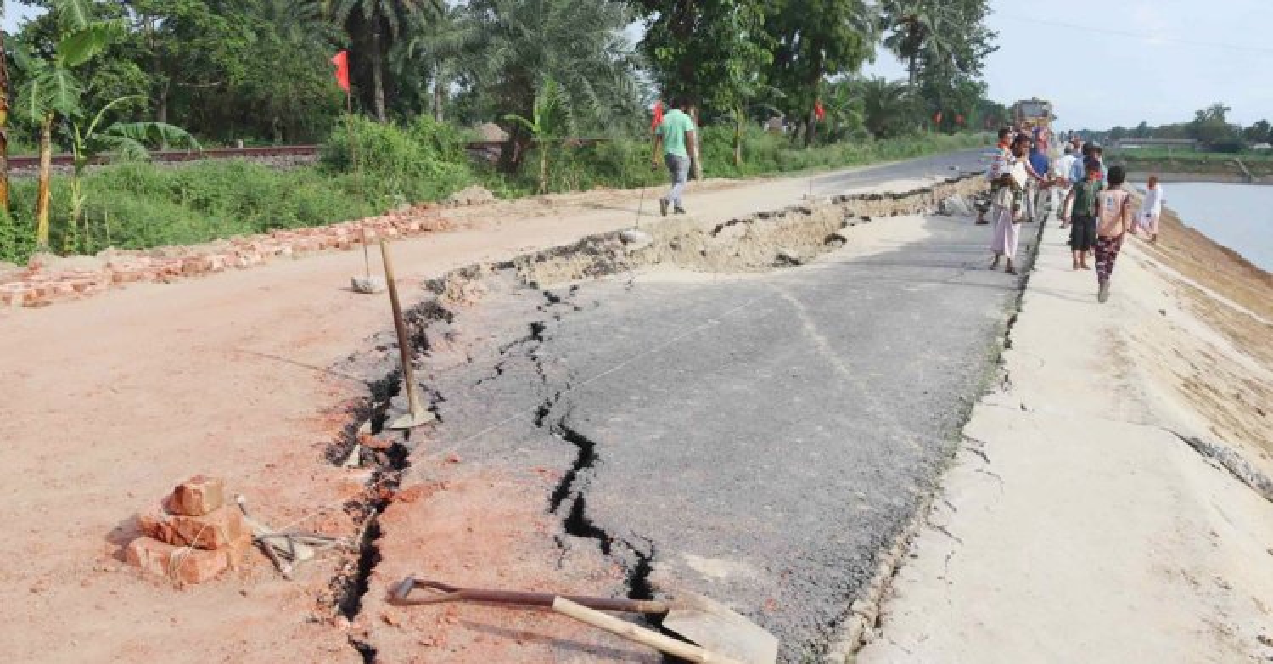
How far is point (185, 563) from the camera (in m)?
3.29
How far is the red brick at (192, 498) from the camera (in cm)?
330.1
